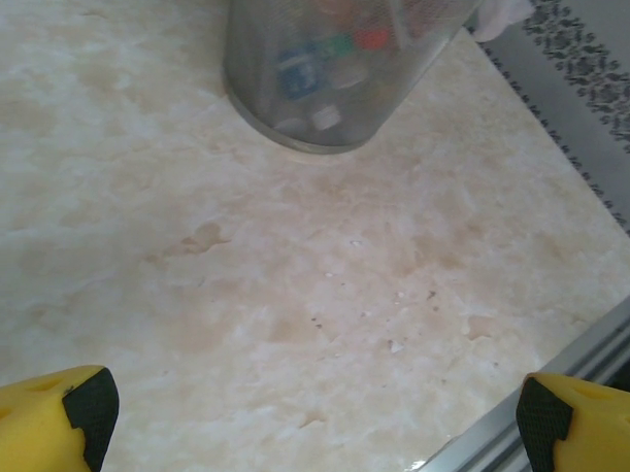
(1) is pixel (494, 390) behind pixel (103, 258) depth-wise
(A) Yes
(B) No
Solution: (A)
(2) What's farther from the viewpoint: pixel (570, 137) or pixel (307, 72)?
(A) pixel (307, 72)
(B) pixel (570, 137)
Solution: (B)
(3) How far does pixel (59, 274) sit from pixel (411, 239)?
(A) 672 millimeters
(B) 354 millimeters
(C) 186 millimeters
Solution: (B)
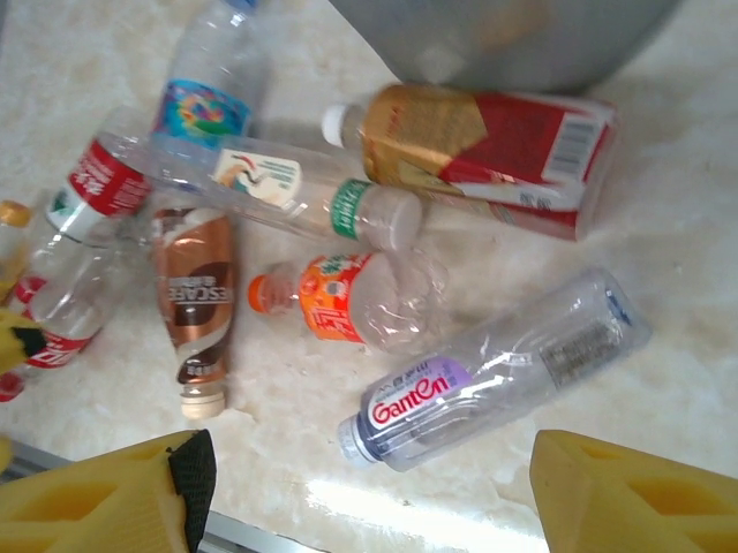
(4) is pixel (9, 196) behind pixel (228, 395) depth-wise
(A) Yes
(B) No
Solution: (A)
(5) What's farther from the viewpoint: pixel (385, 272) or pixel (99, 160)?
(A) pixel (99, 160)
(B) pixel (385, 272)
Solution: (A)
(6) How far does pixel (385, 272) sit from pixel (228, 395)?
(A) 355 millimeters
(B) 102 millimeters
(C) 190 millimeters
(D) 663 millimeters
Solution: (C)
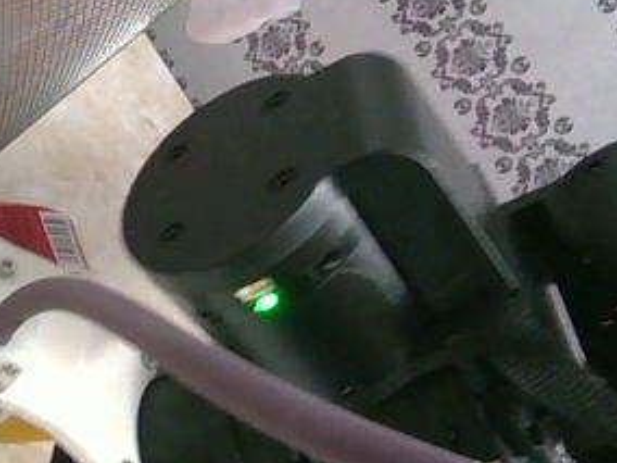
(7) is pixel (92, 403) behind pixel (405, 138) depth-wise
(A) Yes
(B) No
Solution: (A)
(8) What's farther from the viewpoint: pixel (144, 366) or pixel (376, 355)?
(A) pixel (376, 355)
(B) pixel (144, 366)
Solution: (B)
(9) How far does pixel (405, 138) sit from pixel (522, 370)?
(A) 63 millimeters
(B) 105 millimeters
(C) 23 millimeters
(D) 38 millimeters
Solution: (A)
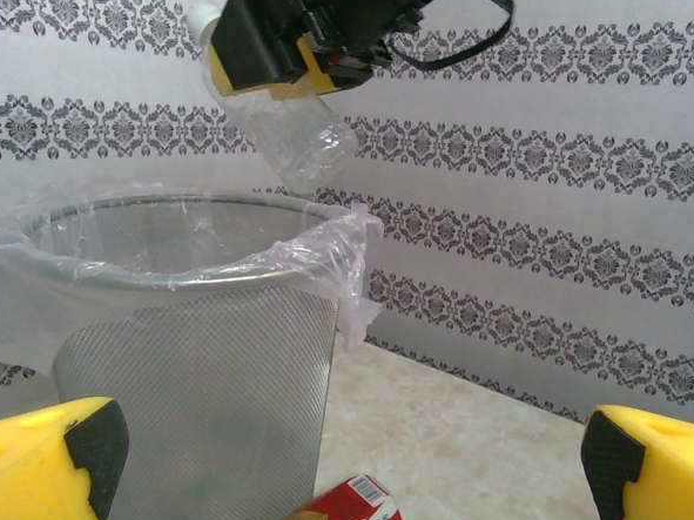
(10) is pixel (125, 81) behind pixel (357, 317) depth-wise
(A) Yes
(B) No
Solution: (A)
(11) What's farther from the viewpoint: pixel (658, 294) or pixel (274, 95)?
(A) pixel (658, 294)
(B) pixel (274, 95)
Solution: (A)
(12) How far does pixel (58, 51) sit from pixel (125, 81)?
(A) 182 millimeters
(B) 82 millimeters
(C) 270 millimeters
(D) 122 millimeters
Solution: (B)
